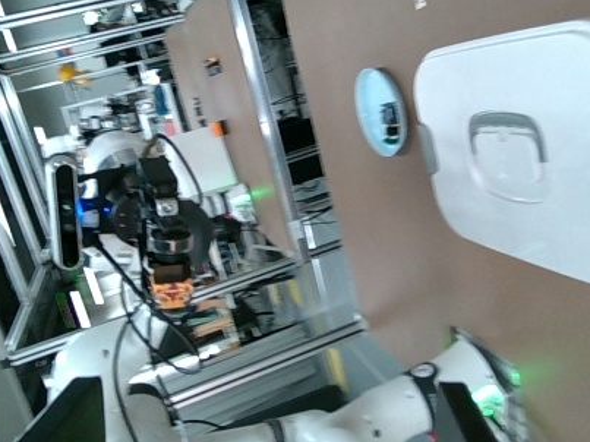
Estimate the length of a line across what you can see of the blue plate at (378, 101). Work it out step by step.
Actual size ≈ 18.1 cm
Edge pixels: (370, 69), (391, 156)
Size in pixels = sqrt((391 - 370)^2 + (156 - 69)^2) = 89 px
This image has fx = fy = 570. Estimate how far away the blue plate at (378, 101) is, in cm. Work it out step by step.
Depth = focal length * actual size / size in pixels = 570 * 18.1 / 89 = 115.9 cm
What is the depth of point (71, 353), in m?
0.798
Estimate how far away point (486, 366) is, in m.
1.044
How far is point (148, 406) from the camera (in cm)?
84.0
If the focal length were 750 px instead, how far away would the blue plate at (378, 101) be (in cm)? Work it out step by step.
Depth = focal length * actual size / size in pixels = 750 * 18.1 / 89 = 152.5 cm
